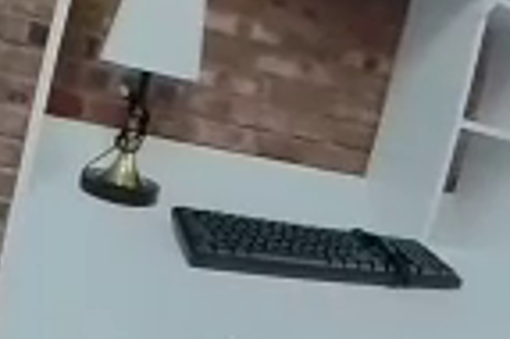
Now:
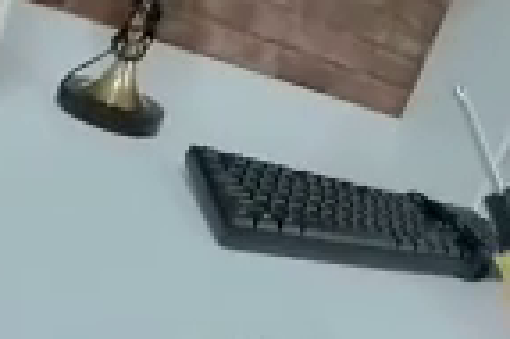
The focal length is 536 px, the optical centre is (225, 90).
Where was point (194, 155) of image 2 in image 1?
[176, 212]
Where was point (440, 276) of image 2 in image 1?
[367, 285]
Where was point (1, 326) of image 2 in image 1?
[48, 298]
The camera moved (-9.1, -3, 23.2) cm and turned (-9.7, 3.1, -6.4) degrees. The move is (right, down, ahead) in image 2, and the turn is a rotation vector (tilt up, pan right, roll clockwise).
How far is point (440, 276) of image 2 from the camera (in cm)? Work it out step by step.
Same point in image 1: (367, 285)
Lens distortion: too large to triangulate
Depth by eye ≈ 52.4 cm
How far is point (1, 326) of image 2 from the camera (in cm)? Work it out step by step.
Same point in image 1: (48, 298)
Lens distortion: too large to triangulate
Depth by eye ≈ 25.3 cm
